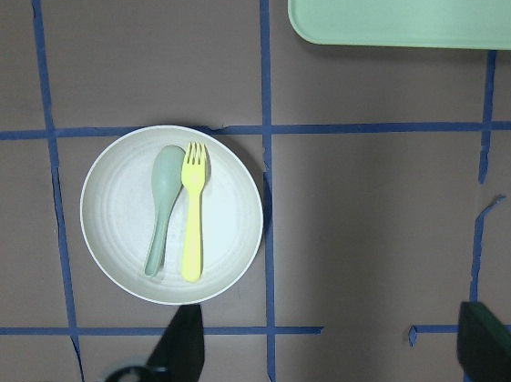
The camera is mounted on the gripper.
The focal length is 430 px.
Q1. Is a right pan the correct fix for the grey-green spoon near <167, 184> being off-centre?
A1. no

Q2. If a vertical line through the gripper splits the frame and I delete the piece holding the fork near <193, 175>, is it the left or right piece that gets deleted?
A2. left

Q3. Suppose the fork near <193, 175> stays put and the gripper edges right from the camera's view. Does the gap between them shrink?
A3. no

